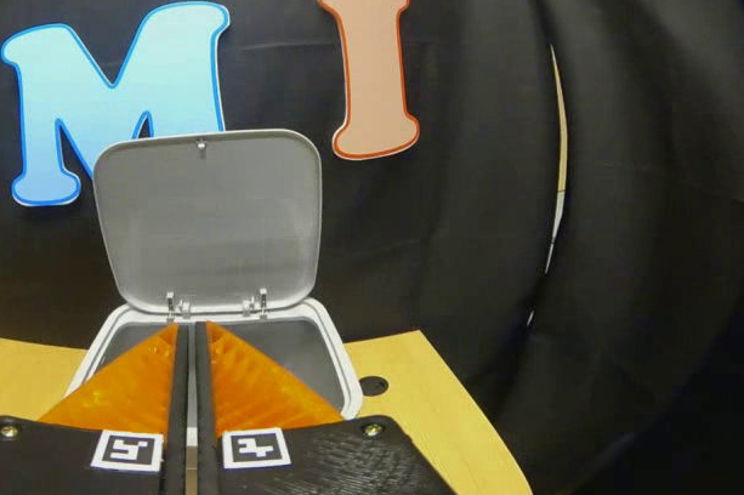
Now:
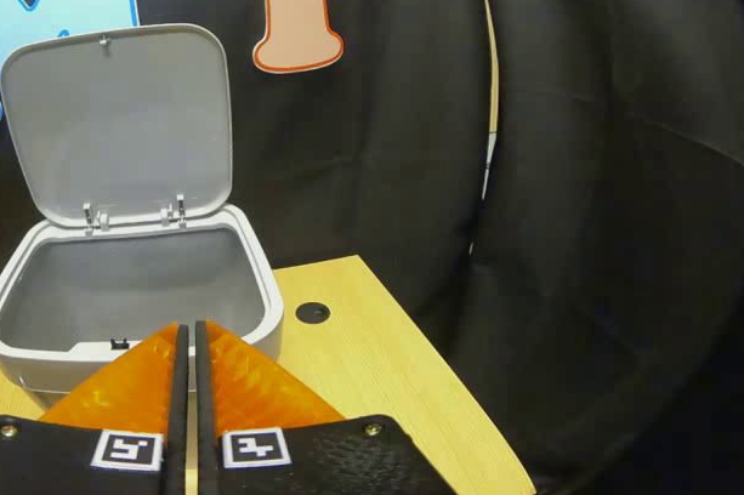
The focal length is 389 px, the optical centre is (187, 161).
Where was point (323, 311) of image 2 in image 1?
[382, 383]
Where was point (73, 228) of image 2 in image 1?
[154, 314]
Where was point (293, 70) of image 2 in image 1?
[371, 157]
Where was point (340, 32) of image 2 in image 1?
[416, 114]
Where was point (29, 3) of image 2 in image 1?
[111, 79]
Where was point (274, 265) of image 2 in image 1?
[346, 347]
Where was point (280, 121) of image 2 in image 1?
[357, 205]
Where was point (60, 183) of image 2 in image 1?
[144, 271]
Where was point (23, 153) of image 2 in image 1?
[110, 242]
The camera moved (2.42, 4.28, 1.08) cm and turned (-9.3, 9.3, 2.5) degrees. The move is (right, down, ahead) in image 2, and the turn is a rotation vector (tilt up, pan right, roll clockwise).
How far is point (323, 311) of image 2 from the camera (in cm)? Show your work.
In image 1: (382, 383)
Lens distortion: too large to triangulate
Depth by eye ≈ 56.2 cm
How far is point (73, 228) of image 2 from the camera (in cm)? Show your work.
In image 1: (154, 314)
Lens distortion: too large to triangulate
Depth by eye ≈ 37.5 cm
